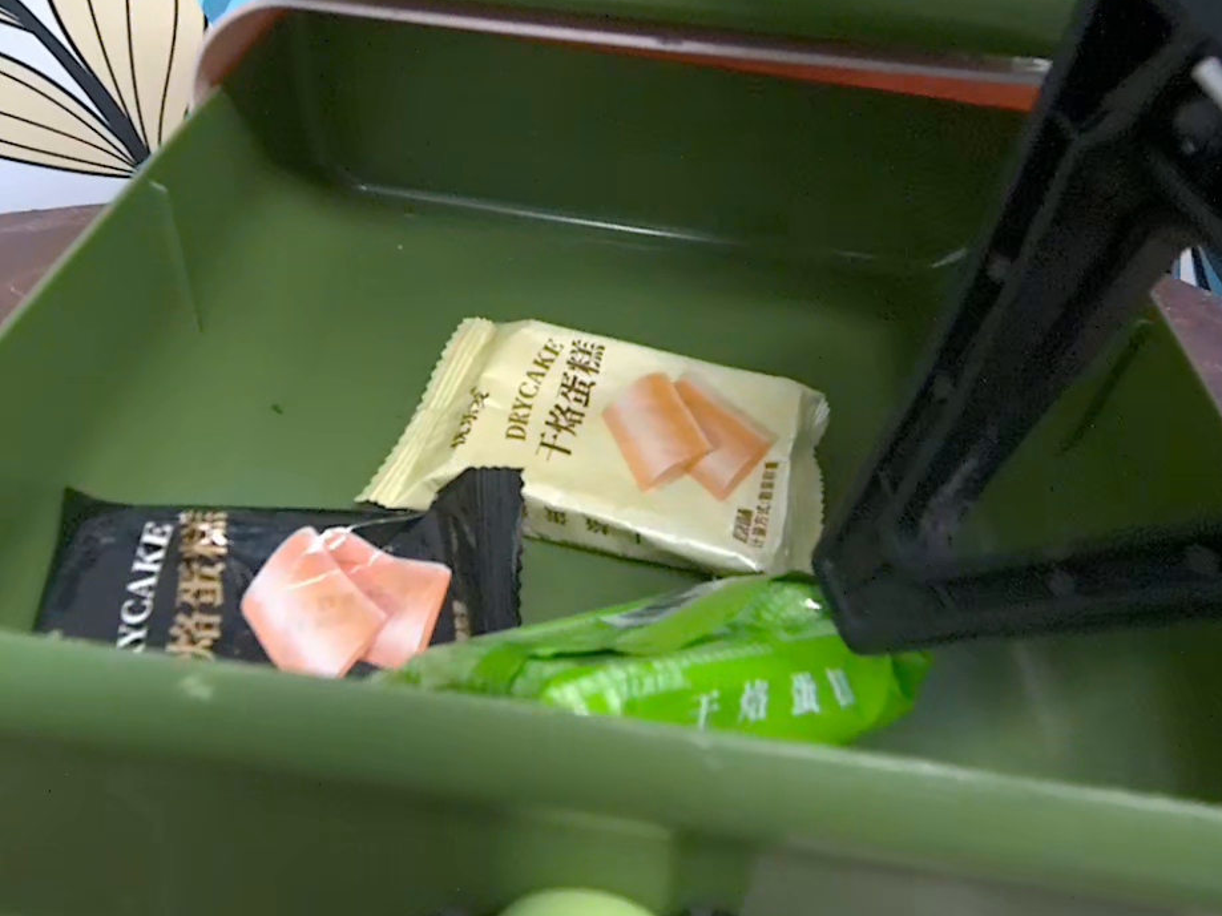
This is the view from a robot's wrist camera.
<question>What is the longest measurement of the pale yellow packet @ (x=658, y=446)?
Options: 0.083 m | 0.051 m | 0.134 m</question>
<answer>0.083 m</answer>
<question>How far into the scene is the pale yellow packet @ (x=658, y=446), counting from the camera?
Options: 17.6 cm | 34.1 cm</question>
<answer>17.6 cm</answer>
